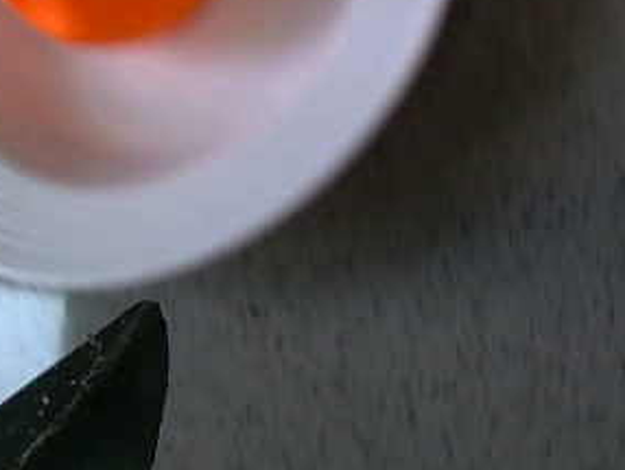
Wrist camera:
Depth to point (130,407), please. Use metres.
About 0.096 metres.

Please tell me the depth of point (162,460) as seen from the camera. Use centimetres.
26.8 centimetres from the camera.

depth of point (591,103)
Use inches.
That's 9.3 inches.

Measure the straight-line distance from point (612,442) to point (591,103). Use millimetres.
Somewhere around 91 millimetres.

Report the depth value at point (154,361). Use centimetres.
Close to 10.4 centimetres.

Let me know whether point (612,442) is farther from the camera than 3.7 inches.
yes

